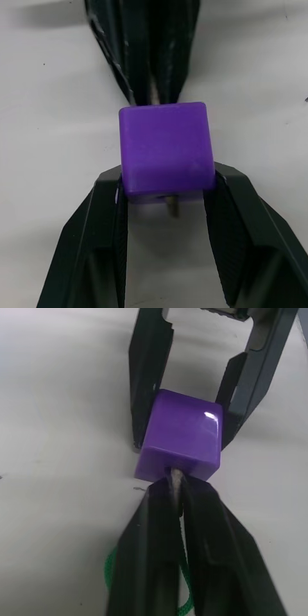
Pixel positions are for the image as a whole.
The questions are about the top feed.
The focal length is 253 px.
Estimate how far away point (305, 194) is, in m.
0.099
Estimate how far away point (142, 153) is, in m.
0.078
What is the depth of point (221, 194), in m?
0.073
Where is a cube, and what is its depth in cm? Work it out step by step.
Pixel: (165, 151)
Opposite edges: (163, 105), (169, 195)
Size in the image = √((169 - 163)² + (195 - 105)²) = 90 px
Real size ≈ 2.9 cm
Depth = focal length · real size / size in the image = 253 · 2.9 / 90 = 8.2 cm
